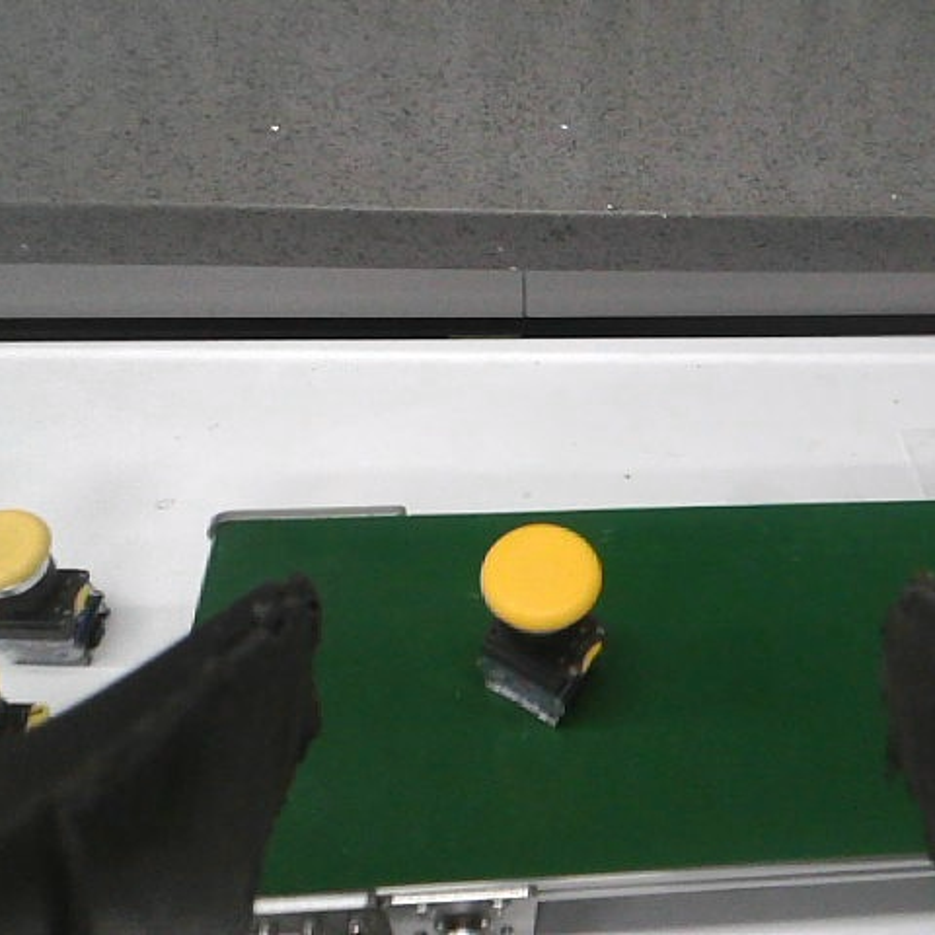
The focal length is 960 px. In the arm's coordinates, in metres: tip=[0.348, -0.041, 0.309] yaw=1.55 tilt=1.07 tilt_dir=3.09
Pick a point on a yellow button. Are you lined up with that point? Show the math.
Yellow button: pixel (540, 569)
Where the gripper would land if it went straight down: below the picture
Gap right in the picture ≈ -0.008 m
Gap up in the picture ≈ 0.120 m
Picture right, in the arm's axes = (cos(yaw), sin(yaw)) = (cos(1.55), sin(1.55)) = (0.021, 1.000)
Picture up, in the arm's axes = (-sin(yaw), cos(yaw)) = (-1.000, 0.021)
Move = gap right · picture right + gap up · picture up = -0.008 · (0.021, 1.000) + 0.120 · (-1.000, 0.021) = (-0.120, -0.005) m
Goal = tip + move = (0.348, -0.041) + (-0.120, -0.005) = (0.228, -0.046) m
Length of the move = √((-0.120)² + (-0.005)²) = 0.120 m
Lined up (within 0.02 m)? 0.120 ≥ 0.02, so no
